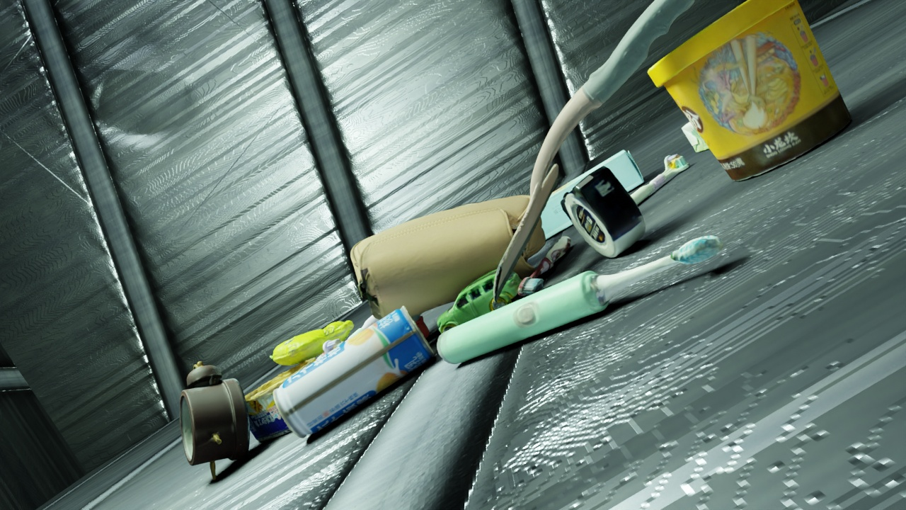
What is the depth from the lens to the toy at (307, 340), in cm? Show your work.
Edges: (271, 358), (354, 326)
Real span across the view ≈ 10.2 cm
Apparent span = √((354 - 271)² + (358 - 326)²) = 89 px
Focal length ≈ 650 px
Distance = focal length · real span / apparent span = 650 · 10.2 / 89 = 74.5 cm
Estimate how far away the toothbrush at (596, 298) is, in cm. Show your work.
Edges: (439, 354), (718, 240)
Real span across the view ≈ 18.9 cm
Apparent span = √((718 - 439)² + (354 - 240)²) = 301 px
Distance = focal length · real span / apparent span = 650 · 18.9 / 301 = 40.8 cm
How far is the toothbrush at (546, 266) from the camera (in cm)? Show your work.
Edges: (571, 239), (518, 297)
Real span across the view ≈ 7.6 cm
Apparent span = √((571 - 518)² + (297 - 239)²) = 79 px
Distance = focal length · real span / apparent span = 650 · 7.6 / 79 = 62.5 cm
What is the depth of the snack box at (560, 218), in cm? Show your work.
Edges: (541, 222), (638, 166)
Real span across the view ≈ 15.7 cm
Apparent span = √((638 - 541)² + (222 - 166)²) = 112 px
Distance = focal length · real span / apparent span = 650 · 15.7 / 112 = 91.1 cm
